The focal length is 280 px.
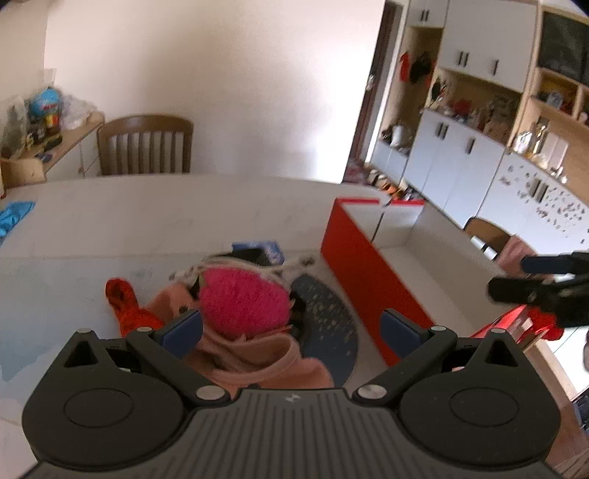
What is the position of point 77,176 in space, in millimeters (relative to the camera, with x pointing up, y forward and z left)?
(248, 749, 777)

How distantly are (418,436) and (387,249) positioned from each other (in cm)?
49.0

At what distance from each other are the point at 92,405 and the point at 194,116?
128.5cm

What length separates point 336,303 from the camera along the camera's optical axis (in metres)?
0.39

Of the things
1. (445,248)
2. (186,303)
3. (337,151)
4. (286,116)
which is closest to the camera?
(186,303)

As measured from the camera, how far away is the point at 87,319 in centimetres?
27.6

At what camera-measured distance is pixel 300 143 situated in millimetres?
1340

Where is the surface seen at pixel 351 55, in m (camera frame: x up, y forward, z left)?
(0.935, 1.095, -0.295)

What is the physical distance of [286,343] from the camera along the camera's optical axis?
22.3 centimetres

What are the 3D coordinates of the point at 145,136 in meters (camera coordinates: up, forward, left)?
(0.483, 1.032, 0.654)

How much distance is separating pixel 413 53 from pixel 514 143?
1.70 m

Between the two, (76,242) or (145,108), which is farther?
(145,108)

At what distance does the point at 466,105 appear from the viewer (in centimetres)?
197.3

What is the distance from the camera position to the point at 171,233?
44.7cm

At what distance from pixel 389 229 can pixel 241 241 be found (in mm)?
262

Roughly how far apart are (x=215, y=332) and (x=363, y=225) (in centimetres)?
29.8

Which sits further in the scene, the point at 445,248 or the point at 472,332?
the point at 445,248

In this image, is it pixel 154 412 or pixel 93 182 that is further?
pixel 93 182

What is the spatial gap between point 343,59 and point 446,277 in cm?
117.9

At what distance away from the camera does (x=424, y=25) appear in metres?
1.87

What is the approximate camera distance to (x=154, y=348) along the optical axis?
0.253ft

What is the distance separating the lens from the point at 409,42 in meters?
2.23

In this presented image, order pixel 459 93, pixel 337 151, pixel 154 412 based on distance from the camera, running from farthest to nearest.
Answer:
pixel 459 93 > pixel 337 151 > pixel 154 412
